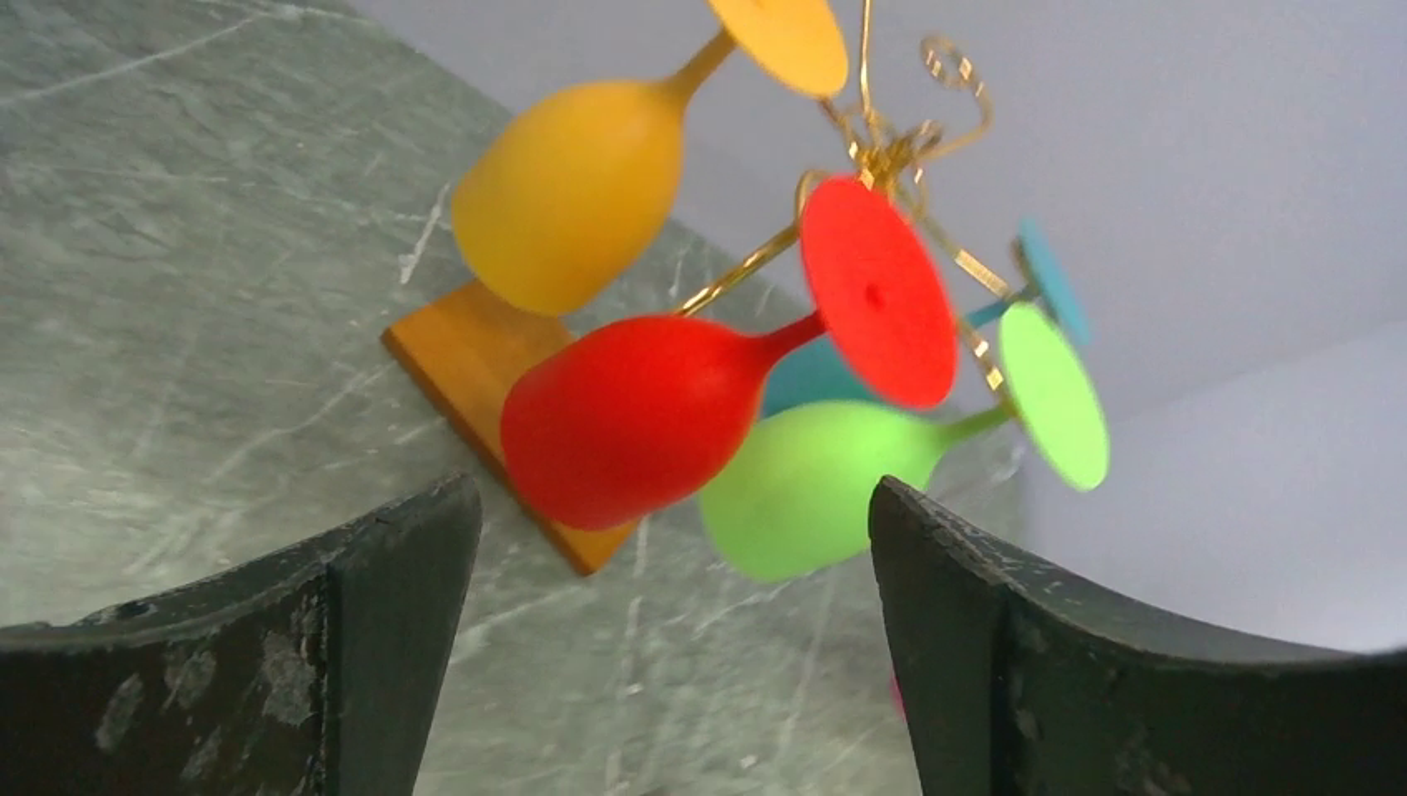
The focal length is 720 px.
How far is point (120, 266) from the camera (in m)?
0.39
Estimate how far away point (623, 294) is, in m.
0.64
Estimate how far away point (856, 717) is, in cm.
61.9
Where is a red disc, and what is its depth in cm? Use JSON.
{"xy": [871, 274], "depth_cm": 21.2}
